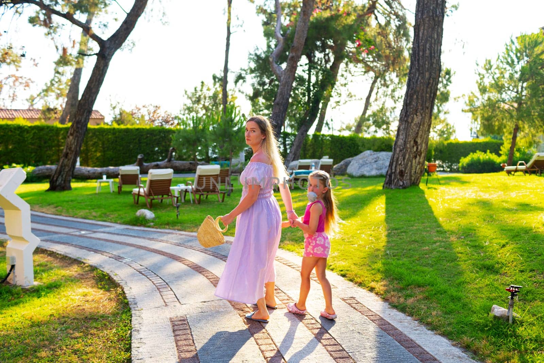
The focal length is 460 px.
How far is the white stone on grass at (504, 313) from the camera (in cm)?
375.4
